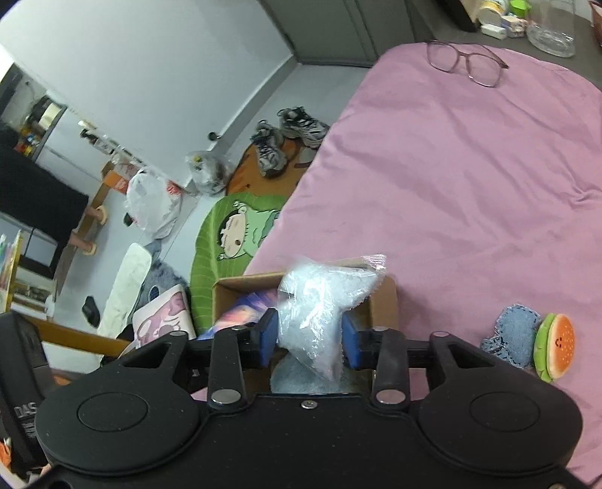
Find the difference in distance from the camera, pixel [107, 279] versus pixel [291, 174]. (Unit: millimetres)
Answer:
374 millimeters
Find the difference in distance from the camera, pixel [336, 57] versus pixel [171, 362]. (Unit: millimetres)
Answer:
1077 millimeters
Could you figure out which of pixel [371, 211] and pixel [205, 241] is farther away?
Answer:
Pixel [205, 241]
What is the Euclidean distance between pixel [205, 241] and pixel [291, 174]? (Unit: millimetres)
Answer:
433 millimeters
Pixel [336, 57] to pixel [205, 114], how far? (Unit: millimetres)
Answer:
691 millimeters
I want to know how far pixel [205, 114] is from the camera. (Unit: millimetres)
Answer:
1101 millimeters
